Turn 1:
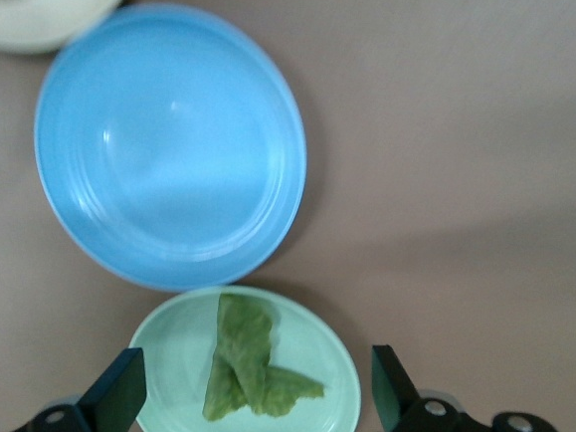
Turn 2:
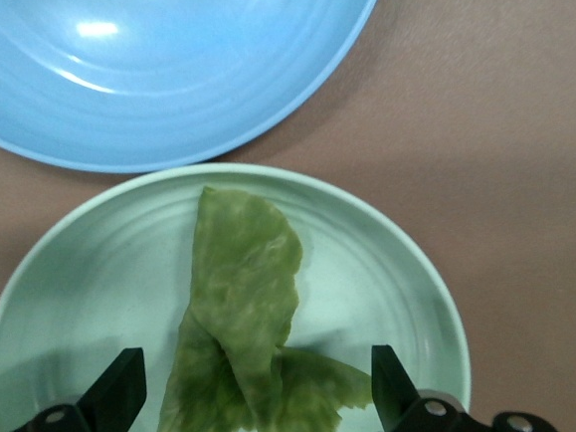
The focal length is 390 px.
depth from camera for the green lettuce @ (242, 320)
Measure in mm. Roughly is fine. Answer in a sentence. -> The camera is separated from the green lettuce @ (242, 320) by 142 millimeters.
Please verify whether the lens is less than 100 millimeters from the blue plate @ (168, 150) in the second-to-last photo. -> No
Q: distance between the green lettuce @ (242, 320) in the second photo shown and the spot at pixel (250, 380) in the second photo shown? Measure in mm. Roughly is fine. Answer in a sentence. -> In the real scene, the green lettuce @ (242, 320) in the second photo shown and the spot at pixel (250, 380) in the second photo shown are separated by 24 millimeters, point to point.
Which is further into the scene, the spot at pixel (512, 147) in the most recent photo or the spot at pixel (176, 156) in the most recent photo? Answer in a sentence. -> As for the spot at pixel (512, 147) in the most recent photo and the spot at pixel (176, 156) in the most recent photo, the farther away is the spot at pixel (512, 147) in the most recent photo.
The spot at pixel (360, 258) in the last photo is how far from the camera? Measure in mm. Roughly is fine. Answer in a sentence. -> Seen from the camera, the spot at pixel (360, 258) in the last photo lies at a depth of 158 millimeters.
